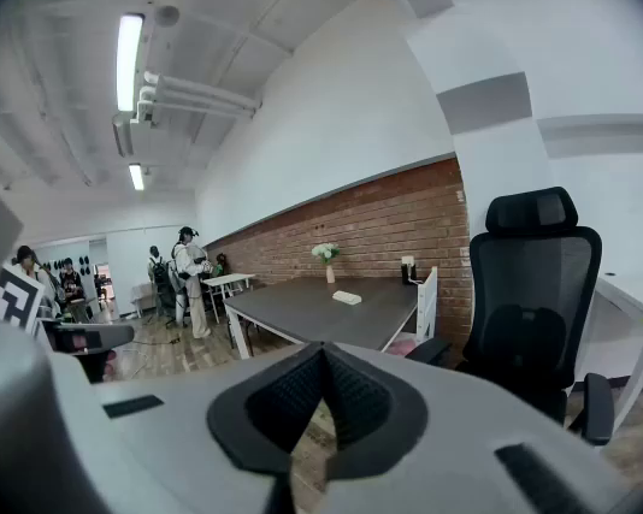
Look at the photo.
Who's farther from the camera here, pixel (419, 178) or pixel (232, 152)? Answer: Pixel (232, 152)
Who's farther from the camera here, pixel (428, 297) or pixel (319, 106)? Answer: Pixel (319, 106)
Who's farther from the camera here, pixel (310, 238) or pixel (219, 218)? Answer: Pixel (219, 218)
